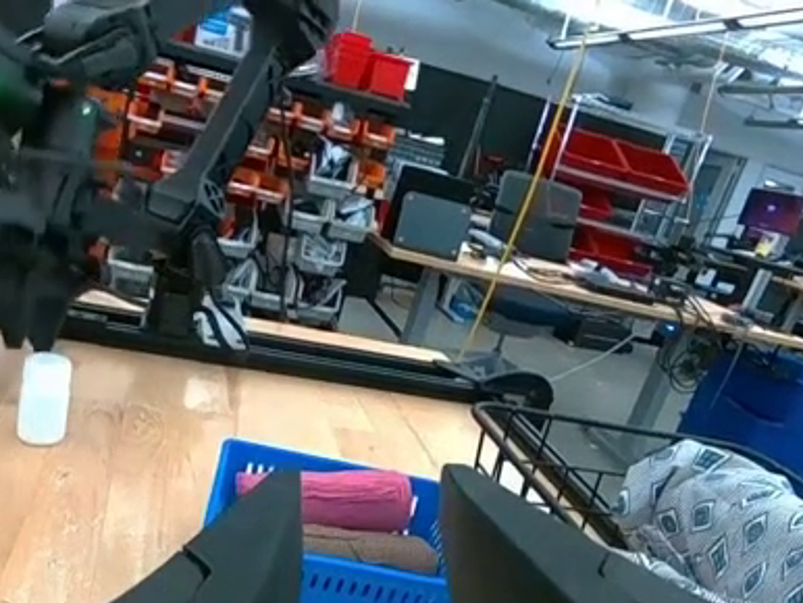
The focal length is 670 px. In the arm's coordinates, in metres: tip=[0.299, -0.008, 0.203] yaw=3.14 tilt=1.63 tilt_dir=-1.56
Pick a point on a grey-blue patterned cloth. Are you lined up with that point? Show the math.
Grey-blue patterned cloth: at (712, 516)
Where the gripper would land if lowered vertically: below the image
Offset right in the image ≈ 0.243 m
Offset up in the image ≈ 0.237 m
Image right, in the arm's axes = (cos(yaw), sin(yaw)) = (cos(3.14), sin(3.14)) = (-1.000, 0.002)
Image up, in the arm's axes = (-sin(yaw), cos(yaw)) = (-0.002, -1.000)
Move = offset right · image right + offset up · image up = 0.243 · (-1.000, 0.002) + 0.237 · (-0.002, -1.000) = (-0.243, -0.237) m
Goal = tip + move = (0.299, -0.008) + (-0.243, -0.237) = (0.056, -0.245) m
Distance to move = √((-0.243)² + (-0.237)²) = 0.339 m
Lined up (within 0.02 m)? 0.339 ≥ 0.02, so no
